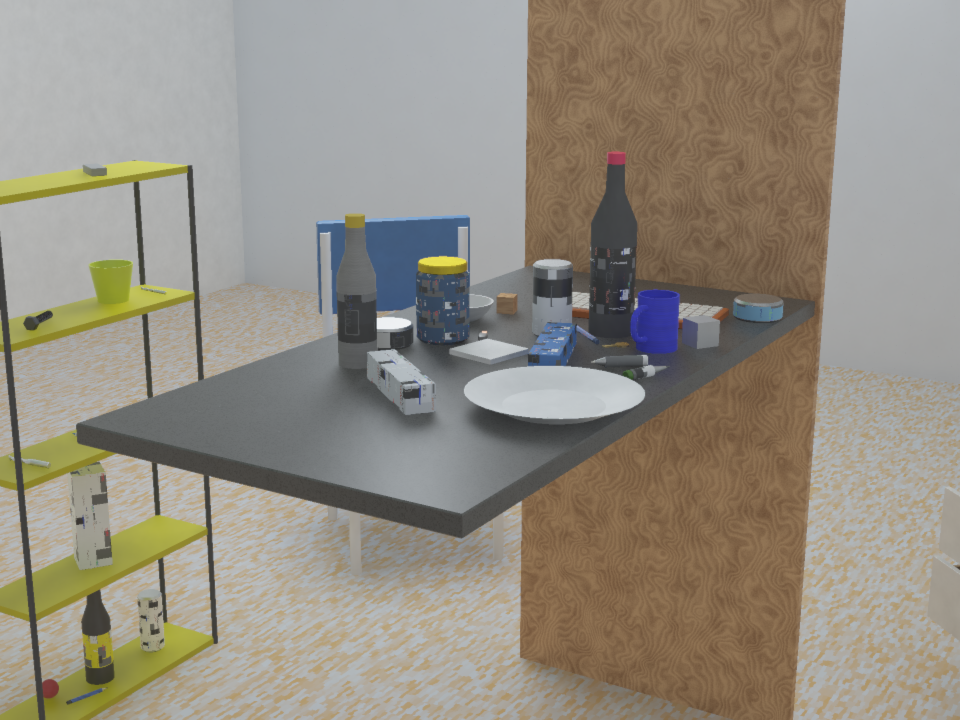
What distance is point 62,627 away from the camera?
3.202m

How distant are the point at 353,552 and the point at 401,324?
1407mm

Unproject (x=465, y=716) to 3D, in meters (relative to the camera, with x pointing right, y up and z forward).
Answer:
(-0.030, -0.740, 2.822)

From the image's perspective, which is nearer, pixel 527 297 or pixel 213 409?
pixel 213 409

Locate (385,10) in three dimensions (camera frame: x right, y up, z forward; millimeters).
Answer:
(-421, 1557, 6057)

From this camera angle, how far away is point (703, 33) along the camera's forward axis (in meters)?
2.510

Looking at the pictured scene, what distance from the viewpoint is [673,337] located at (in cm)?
216.0

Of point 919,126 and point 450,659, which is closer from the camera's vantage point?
point 450,659

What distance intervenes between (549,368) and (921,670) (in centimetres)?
151.0

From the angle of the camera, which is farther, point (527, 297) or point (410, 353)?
point (527, 297)

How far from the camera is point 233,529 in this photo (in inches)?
148.64

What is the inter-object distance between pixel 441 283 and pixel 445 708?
1.094 m

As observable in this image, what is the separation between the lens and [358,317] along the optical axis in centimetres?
204.5

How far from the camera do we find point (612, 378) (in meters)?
1.949

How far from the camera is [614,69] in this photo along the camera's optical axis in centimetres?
261.9

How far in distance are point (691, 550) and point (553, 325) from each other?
0.800m

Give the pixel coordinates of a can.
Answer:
(394,333)

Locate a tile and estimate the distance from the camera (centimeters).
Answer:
(489,351), 213.4 centimeters

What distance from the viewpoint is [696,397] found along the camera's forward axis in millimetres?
2688
